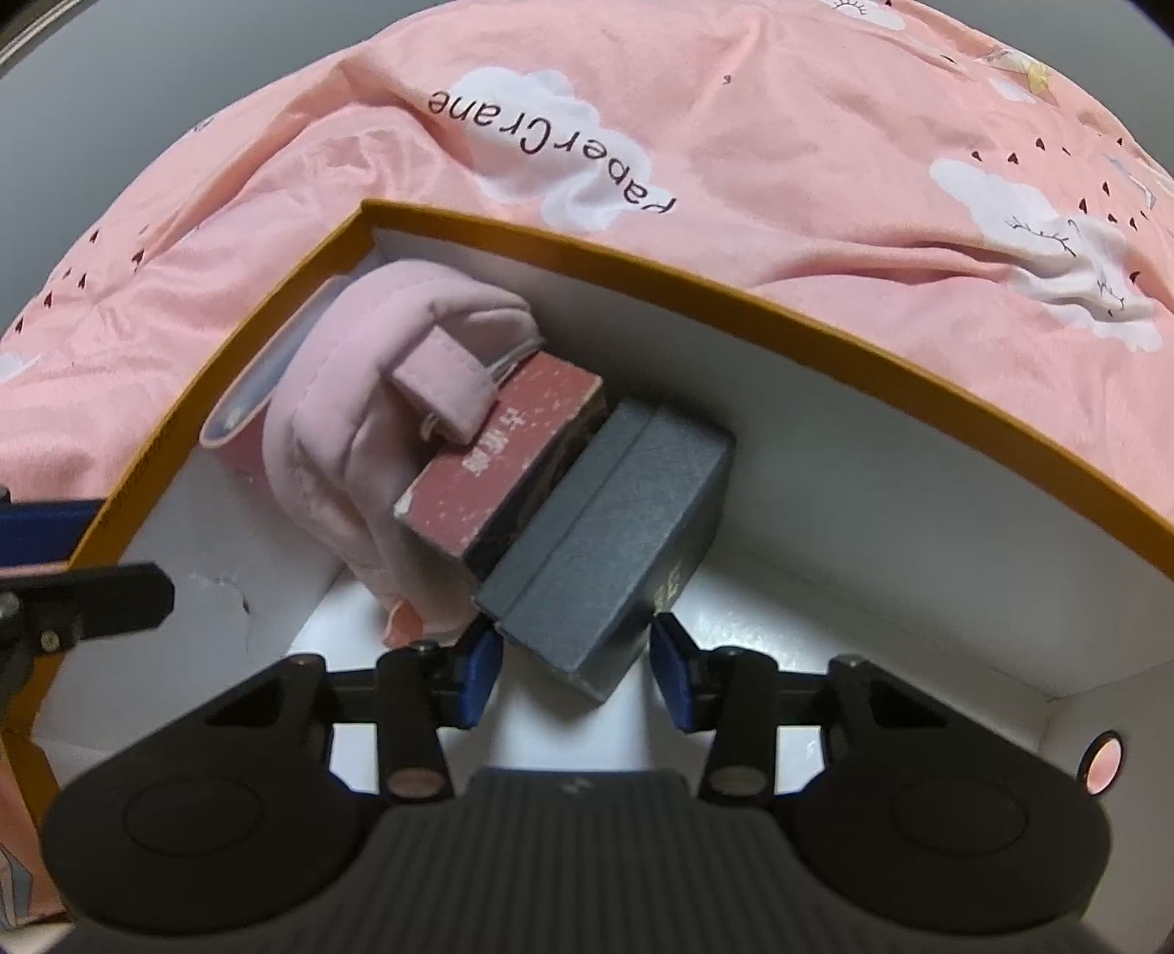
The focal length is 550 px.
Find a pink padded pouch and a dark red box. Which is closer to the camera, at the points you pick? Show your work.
Pink padded pouch: pixel (366, 388), depth ~ 10.7 cm
Dark red box: pixel (507, 448), depth ~ 13.2 cm
Comparison: 10.7 < 13.2
Closer: pink padded pouch
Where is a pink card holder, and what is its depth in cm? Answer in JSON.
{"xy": [243, 418], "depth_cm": 14.4}
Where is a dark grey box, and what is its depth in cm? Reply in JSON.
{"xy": [608, 543], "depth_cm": 13.2}
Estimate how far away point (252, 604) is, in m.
0.179
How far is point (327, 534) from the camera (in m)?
0.136
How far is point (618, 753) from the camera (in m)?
0.173
